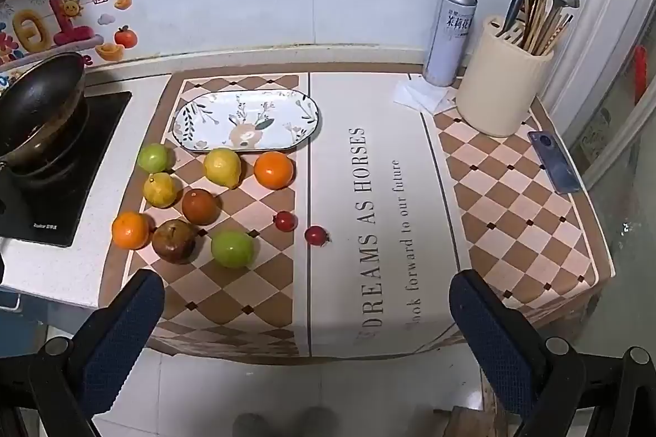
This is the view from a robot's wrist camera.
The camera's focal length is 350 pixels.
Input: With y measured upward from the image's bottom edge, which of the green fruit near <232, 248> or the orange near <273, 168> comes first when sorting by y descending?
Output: the orange
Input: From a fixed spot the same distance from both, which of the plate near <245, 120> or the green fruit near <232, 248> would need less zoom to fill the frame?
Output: the plate
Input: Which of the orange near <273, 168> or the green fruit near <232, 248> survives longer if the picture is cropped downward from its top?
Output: the green fruit
